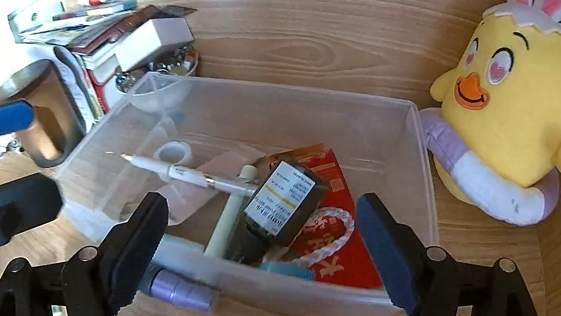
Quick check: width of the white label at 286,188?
Best guess: 2.6 cm.

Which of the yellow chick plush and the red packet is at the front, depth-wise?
The closer one is the yellow chick plush.

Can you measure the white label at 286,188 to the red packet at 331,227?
Approximately 6.0 cm.

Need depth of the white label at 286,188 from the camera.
It's 17.0 cm away.

